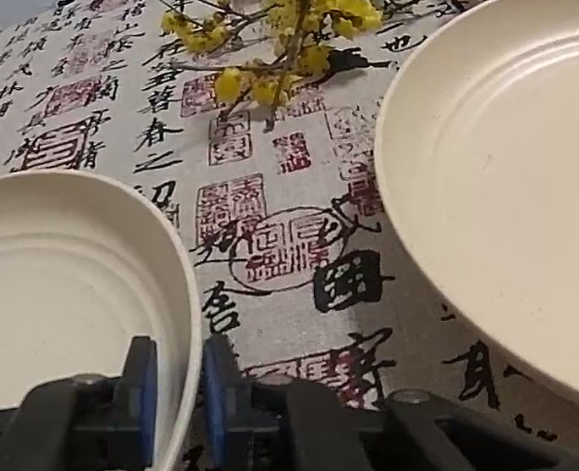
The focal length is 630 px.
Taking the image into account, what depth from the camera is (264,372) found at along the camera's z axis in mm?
173

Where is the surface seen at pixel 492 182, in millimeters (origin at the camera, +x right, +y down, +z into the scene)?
(68, -17, 202)

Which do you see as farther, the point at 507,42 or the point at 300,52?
the point at 300,52

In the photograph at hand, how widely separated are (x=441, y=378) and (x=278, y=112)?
0.145 m

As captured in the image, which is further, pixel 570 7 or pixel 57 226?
pixel 570 7

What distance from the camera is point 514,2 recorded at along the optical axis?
0.746 ft

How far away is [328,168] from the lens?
0.230 m

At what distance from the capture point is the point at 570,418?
14.1 centimetres

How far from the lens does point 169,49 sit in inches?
13.35

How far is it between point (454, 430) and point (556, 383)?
1.80 inches

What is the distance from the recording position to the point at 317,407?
9.5 centimetres

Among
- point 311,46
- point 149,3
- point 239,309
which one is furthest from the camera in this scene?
point 149,3

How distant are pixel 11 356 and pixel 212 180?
0.339ft

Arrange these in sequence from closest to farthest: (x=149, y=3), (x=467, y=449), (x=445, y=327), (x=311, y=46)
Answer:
1. (x=467, y=449)
2. (x=445, y=327)
3. (x=311, y=46)
4. (x=149, y=3)

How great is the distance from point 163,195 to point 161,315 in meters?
0.083

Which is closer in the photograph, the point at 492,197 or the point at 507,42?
the point at 492,197

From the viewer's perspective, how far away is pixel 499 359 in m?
0.158

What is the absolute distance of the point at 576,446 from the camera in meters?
0.135

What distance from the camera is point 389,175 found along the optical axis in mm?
178

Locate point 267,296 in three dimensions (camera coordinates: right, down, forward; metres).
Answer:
(-0.007, 0.019, 0.194)

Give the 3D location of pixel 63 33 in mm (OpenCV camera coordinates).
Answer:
(-157, -144, 409)

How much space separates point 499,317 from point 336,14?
15.2 centimetres

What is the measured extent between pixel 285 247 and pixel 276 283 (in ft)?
0.051
